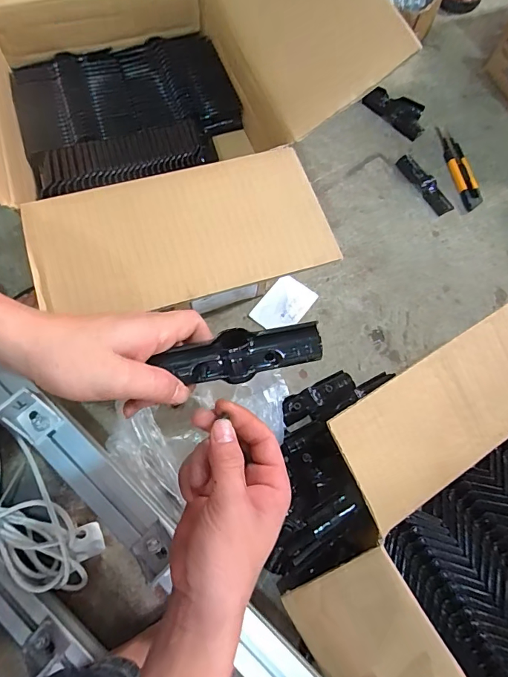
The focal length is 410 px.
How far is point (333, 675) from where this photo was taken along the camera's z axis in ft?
1.40

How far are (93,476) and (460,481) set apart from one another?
1.369 feet

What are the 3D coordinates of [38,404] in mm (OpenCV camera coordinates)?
(-223, 69, 428)

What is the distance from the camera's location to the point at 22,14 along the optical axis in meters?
0.50

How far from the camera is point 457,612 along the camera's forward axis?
1.480ft

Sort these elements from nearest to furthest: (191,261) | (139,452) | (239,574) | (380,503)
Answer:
(239,574) < (191,261) < (380,503) < (139,452)

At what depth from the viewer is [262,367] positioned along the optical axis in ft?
1.04

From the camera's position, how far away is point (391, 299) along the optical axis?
2.190 ft

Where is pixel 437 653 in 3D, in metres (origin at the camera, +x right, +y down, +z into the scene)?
(0.170, 0.292, 0.384)

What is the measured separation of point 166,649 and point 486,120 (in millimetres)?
963

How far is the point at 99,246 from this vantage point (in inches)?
14.31

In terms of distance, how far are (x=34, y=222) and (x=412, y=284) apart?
0.55m

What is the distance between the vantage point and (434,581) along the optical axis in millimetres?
461

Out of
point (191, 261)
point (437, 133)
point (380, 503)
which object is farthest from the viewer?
point (437, 133)

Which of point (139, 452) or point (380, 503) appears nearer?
point (380, 503)

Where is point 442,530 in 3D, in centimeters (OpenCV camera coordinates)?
(21.8, 22.2, 47.9)

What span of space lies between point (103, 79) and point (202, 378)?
0.45 m

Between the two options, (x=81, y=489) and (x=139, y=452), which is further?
(x=139, y=452)

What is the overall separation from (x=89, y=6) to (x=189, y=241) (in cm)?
39.2

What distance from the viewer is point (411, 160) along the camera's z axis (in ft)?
2.48

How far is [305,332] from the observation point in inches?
12.36

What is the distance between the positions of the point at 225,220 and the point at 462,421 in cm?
31.9

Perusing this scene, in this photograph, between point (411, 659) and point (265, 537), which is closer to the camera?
point (265, 537)
